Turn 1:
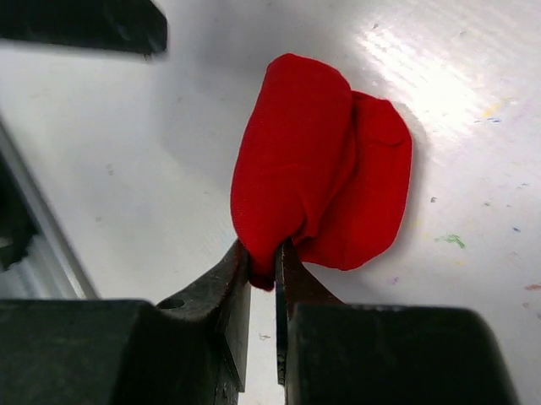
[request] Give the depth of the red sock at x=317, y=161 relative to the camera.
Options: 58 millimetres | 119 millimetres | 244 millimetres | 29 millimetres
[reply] 119 millimetres
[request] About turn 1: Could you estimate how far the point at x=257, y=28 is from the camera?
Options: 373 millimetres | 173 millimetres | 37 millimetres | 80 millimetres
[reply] 173 millimetres
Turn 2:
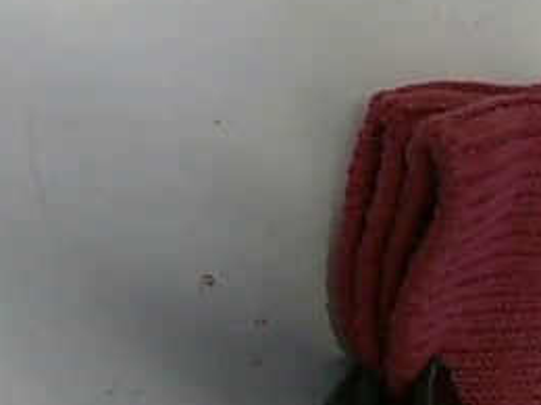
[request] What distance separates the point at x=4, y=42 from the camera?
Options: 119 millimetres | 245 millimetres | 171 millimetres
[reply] 119 millimetres
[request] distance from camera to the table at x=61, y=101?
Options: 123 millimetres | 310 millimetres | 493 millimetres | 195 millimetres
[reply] 123 millimetres
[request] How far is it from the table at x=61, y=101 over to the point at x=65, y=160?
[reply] 9 millimetres.
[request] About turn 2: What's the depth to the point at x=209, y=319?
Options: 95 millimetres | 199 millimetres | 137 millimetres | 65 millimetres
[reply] 137 millimetres
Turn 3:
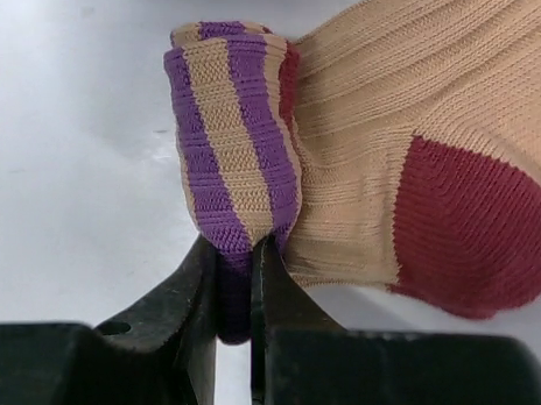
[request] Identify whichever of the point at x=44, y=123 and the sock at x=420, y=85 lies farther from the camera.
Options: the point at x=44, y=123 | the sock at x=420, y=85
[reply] the point at x=44, y=123
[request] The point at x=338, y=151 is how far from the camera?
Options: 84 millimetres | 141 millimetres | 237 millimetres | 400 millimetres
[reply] 141 millimetres
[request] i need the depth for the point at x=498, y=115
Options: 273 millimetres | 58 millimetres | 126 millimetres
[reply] 126 millimetres
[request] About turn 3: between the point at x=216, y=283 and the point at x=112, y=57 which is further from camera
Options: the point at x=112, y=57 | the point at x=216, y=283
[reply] the point at x=112, y=57
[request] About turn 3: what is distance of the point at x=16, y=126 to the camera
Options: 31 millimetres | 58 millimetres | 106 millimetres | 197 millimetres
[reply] 197 millimetres
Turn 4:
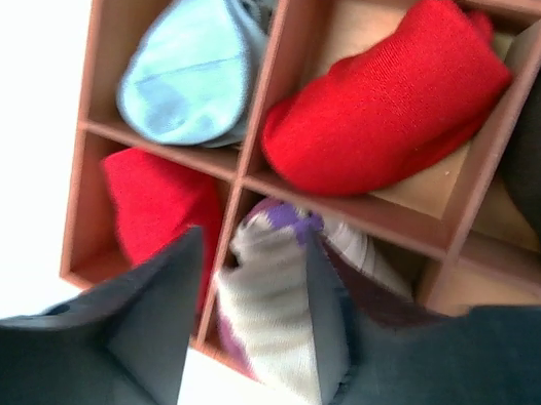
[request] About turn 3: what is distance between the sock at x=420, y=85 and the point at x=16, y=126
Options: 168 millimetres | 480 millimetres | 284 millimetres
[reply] 168 millimetres
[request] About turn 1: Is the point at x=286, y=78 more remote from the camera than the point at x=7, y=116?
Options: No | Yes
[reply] No
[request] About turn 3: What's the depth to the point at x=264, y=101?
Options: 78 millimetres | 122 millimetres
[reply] 122 millimetres
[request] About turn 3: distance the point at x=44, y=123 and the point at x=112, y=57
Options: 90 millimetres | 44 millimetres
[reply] 44 millimetres
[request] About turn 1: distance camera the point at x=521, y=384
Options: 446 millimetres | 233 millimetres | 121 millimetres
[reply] 121 millimetres
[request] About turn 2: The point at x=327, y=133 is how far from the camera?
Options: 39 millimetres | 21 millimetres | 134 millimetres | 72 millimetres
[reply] 134 millimetres
